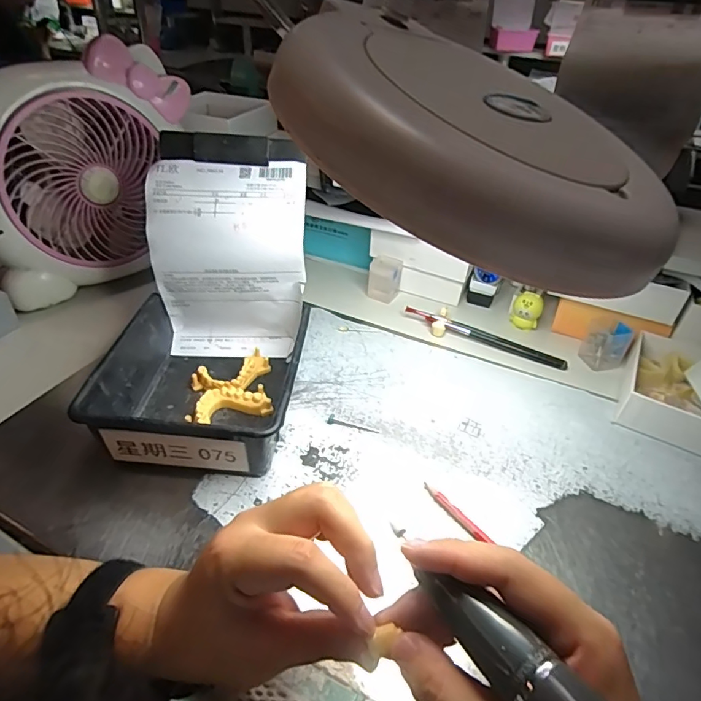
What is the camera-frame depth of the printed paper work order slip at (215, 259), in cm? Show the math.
Opposite edges: (225, 134), (225, 357)
Actual size across the view ≈ 22.6 cm
Size in pixels = 357 - 134 = 223 px
Focal length ≈ 470 px
Distance from the camera = focal length * actual size / size in pixels = 470 * 22.6 / 223 = 47.6 cm
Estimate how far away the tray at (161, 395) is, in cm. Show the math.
Opposite edges: (73, 398), (283, 422)
Actual size across the view ≈ 19.2 cm
Size in pixels = sqrt((283 - 73)^2 + (422 - 398)^2) = 211 px
Distance from the camera = focal length * actual size / size in pixels = 470 * 19.2 / 211 = 42.8 cm
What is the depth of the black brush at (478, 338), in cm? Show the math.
Opposite edges: (404, 309), (567, 366)
Actual size across the view ≈ 20.1 cm
Size in pixels = sqrt((567 - 404)^2 + (366 - 309)^2) = 173 px
Distance from the camera = focal length * actual size / size in pixels = 470 * 20.1 / 173 = 54.6 cm
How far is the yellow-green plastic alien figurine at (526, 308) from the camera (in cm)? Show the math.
Opposite edges: (533, 288), (519, 329)
Actual size across the view ≈ 5.2 cm
Size in pixels = sqrt((533 - 519)^2 + (329 - 288)^2) = 43 px
Distance from the camera = focal length * actual size / size in pixels = 470 * 5.2 / 43 = 56.8 cm
